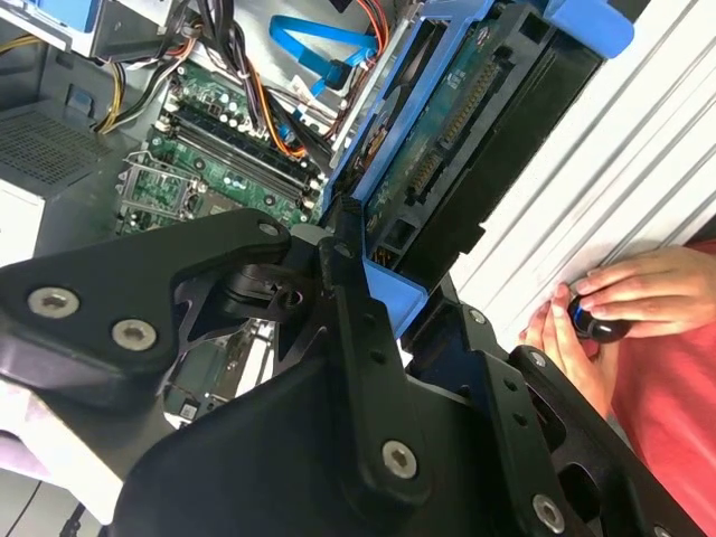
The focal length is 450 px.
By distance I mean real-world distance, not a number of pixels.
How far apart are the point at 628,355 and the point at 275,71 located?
62.4cm

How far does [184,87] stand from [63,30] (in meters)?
0.15

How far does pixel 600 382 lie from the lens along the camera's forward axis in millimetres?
511

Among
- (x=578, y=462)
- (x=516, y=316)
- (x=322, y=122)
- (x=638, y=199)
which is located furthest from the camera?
(x=516, y=316)

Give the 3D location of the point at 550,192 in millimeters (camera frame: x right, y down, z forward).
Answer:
(202, -75, 458)

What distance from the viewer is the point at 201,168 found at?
43.2 cm

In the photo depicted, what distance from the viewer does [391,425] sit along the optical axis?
0.07 m

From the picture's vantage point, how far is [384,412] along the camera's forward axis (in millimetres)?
72

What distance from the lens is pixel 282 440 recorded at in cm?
6.9

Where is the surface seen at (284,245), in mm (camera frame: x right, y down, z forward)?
(-18, -5, 111)

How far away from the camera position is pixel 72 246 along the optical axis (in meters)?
0.39

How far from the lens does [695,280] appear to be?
1.414 ft

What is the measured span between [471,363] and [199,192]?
0.40m

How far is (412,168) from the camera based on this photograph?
12.7 cm

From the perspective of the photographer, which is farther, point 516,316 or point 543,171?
point 516,316

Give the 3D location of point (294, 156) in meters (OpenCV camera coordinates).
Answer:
(-0.055, -0.097, 0.395)

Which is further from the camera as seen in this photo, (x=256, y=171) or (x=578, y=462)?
(x=256, y=171)

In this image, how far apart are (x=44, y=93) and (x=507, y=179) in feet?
1.52

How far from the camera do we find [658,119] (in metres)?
0.42

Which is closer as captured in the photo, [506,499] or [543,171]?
[506,499]

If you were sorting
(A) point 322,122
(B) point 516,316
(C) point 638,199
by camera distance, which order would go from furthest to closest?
(B) point 516,316, (C) point 638,199, (A) point 322,122

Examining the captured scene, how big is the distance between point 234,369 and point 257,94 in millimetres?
280

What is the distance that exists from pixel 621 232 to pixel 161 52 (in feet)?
1.55
